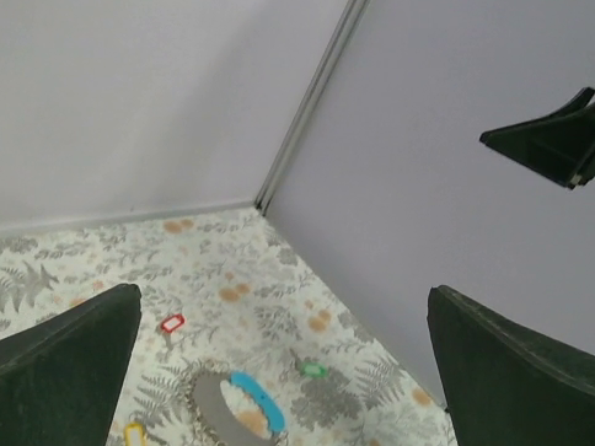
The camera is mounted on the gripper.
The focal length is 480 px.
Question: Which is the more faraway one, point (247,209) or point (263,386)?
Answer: Point (247,209) is further.

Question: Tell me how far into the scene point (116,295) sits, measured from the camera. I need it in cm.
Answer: Depth: 13.0 cm.

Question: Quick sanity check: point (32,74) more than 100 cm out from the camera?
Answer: Nope

